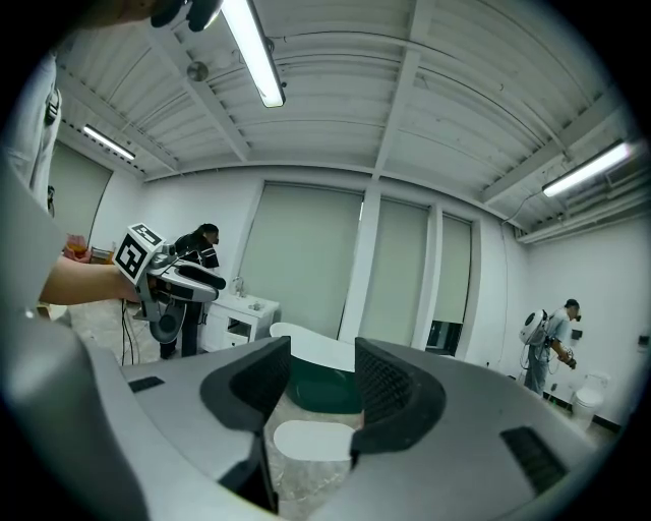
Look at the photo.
<question>At what distance from the camera does the surface at 345,243 appear?</question>
<answer>196 centimetres</answer>
<question>distance from camera to the surface at 318,344?</question>
<answer>161 centimetres</answer>
<question>How far is the surface at 461,206 from where the picture was taken?</question>
<answer>172 centimetres</answer>
